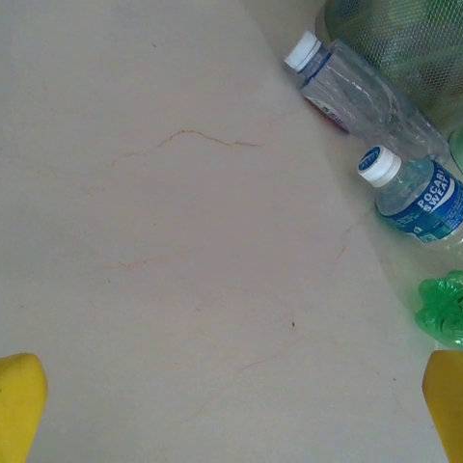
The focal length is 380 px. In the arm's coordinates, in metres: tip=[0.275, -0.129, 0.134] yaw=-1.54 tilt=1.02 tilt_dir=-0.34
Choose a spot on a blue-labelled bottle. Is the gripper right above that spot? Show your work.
Blue-labelled bottle: pixel (422, 200)
Where the gripper would land: (110, 397)
Error right in the image ~ 0.216 m
Error up in the image ~ 0.147 m
Image right, in the arm's axes = (cos(yaw), sin(yaw)) = (cos(-1.54), sin(-1.54)) = (0.031, -1.000)
Image up, in the arm's axes = (-sin(yaw), cos(yaw)) = (1.000, 0.031)
Move = error right * image right + error up * image up = 0.216 * (0.031, -1.000) + 0.147 * (1.000, 0.031) = (0.154, -0.211) m
Goal = tip + move = (0.275, -0.129) + (0.154, -0.211) = (0.429, -0.340) m
Length of the move = sqrt(0.154**2 + (-0.211)**2) = 0.261 m
Lined up (within 0.02 m)? 0.261 >= 0.02, so no
